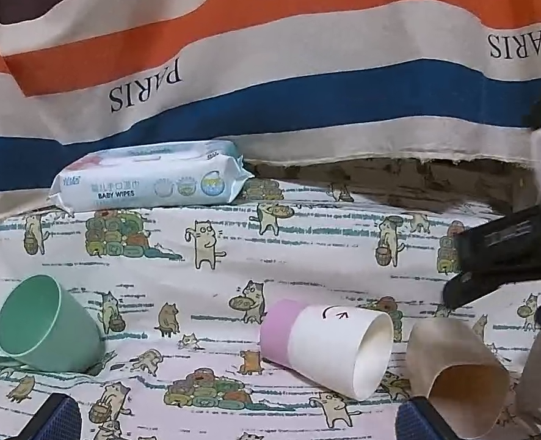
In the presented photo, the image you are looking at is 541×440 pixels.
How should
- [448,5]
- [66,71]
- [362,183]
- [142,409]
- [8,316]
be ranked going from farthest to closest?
[362,183], [66,71], [448,5], [8,316], [142,409]

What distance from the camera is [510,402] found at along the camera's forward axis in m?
0.273

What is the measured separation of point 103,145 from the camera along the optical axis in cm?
46.0

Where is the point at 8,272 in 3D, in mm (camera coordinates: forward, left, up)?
(363, 308, -49)

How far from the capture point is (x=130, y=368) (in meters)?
0.311

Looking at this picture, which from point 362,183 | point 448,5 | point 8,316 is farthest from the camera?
point 362,183

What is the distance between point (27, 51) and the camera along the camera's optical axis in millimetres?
354

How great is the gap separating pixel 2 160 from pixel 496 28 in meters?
0.647

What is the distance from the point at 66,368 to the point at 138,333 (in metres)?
0.100

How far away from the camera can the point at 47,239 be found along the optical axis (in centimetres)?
36.5

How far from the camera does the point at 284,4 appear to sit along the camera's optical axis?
0.395 metres

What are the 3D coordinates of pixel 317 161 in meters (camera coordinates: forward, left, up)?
(0.454, -0.057, 0.072)

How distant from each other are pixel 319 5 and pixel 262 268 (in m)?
0.314

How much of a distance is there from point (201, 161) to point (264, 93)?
12.2cm

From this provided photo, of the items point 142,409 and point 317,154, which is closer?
point 142,409

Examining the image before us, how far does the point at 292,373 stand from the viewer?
0.333m

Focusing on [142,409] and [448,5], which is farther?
[448,5]

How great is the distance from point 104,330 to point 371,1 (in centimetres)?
49.1

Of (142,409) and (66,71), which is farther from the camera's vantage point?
(66,71)

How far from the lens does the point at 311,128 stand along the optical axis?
43.6 centimetres

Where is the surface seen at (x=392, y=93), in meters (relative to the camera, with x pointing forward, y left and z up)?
(0.393, -0.137, 0.146)

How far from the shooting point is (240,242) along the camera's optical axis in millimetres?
380

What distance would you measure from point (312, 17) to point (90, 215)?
1.101 ft
